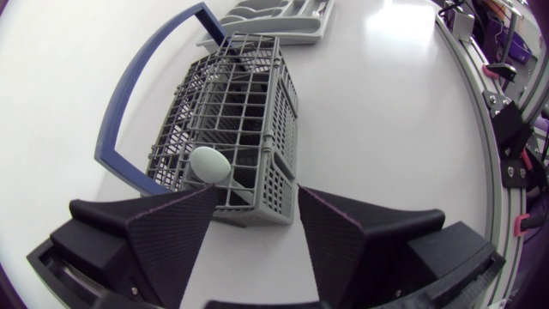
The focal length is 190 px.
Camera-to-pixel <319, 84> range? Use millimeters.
Maybe 323 mm.
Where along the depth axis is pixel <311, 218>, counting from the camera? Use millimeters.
Around 76 mm.
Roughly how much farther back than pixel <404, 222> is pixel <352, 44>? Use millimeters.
316 mm, approximately.
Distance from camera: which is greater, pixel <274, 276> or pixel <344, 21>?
Pixel <344, 21> is further.
